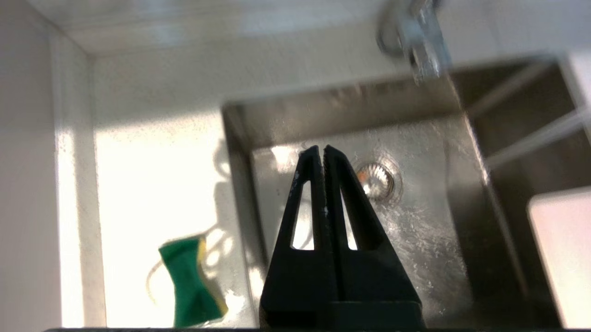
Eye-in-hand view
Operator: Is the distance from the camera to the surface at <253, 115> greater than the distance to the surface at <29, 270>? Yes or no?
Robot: yes
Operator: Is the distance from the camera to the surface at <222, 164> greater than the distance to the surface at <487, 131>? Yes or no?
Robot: no
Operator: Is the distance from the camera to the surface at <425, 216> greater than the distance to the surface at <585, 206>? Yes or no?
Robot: yes
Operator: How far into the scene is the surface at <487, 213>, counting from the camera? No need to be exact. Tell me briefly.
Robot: I'd estimate 23 inches.
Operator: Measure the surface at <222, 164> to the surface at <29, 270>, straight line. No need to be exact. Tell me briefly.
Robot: They're about 8 inches apart.
